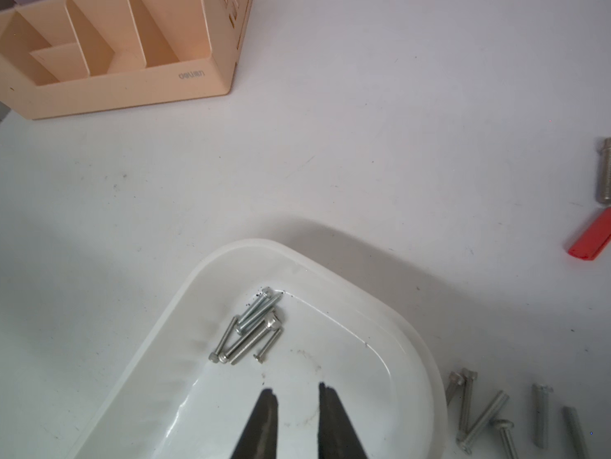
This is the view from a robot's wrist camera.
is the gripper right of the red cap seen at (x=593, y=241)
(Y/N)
N

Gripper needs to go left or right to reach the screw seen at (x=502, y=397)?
Right

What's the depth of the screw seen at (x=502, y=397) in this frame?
About 173 millimeters

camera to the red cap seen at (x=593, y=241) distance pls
About 187 millimeters

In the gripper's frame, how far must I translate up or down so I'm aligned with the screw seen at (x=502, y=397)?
Down 68 millimeters

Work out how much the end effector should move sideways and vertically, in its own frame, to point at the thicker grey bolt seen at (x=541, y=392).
Right 153 millimeters; down 63 millimeters

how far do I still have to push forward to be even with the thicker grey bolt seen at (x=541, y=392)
About 53 millimeters

